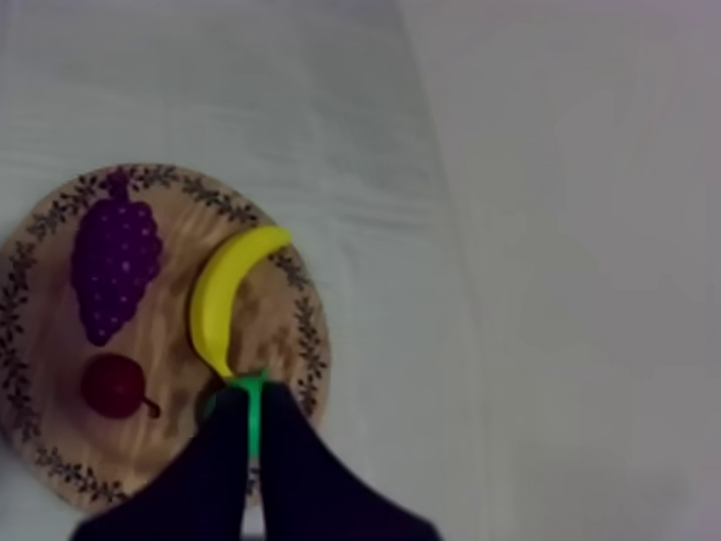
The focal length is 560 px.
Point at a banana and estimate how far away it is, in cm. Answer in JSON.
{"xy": [239, 252], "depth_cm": 48.8}
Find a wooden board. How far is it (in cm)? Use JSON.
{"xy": [95, 455], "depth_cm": 40.6}
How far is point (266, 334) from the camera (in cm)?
52.4
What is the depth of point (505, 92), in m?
0.68
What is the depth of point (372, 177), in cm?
66.5
